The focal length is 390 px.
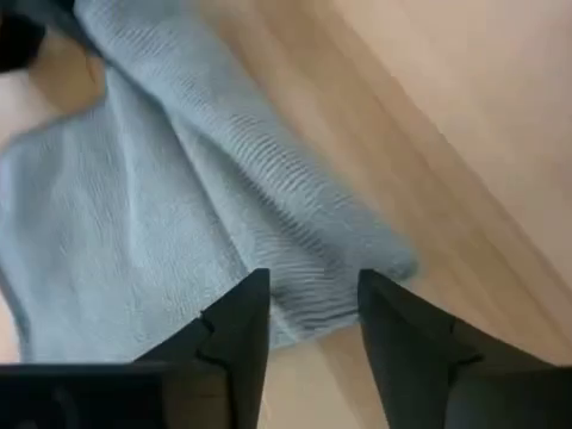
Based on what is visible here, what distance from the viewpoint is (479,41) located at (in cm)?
13.4

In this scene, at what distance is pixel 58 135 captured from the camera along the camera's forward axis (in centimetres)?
19.8

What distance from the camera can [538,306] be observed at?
0.379 ft

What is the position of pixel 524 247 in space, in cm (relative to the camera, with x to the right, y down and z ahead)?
(7.4, 1.0, 11.9)

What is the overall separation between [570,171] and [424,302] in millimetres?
75

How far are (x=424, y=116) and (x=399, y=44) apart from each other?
0.03 m

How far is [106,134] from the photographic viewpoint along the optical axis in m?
0.19

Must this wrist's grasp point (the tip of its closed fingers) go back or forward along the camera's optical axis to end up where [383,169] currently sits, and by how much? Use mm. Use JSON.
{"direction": "forward", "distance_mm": 29}

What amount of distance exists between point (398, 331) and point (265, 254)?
6.9 cm

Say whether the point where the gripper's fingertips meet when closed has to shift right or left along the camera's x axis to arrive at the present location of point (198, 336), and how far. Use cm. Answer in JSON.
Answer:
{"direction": "left", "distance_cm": 2.3}

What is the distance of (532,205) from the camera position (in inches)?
4.74

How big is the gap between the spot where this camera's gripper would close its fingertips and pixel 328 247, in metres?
0.03

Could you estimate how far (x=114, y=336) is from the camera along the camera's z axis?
0.544 feet

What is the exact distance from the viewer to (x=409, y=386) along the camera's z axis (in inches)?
2.88

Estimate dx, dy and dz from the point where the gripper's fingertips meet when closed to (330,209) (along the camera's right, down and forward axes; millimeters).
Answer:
(7, -22, 24)

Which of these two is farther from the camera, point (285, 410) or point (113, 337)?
point (113, 337)

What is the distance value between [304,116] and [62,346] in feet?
0.49

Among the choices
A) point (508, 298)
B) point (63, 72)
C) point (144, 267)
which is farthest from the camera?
point (63, 72)

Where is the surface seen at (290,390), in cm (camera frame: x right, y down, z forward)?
(0.1, 6.3, 13.7)

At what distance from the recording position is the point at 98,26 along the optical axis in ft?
0.54

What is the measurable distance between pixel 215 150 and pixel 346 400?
104 mm

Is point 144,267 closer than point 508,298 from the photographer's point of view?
No

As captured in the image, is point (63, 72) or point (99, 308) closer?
point (99, 308)

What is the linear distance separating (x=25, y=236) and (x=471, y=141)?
20.8 cm

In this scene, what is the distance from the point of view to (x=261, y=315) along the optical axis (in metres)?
0.08

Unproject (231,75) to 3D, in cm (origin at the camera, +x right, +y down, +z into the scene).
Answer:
(-2.2, -5.6, 15.7)

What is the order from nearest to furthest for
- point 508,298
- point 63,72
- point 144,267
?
point 508,298
point 144,267
point 63,72
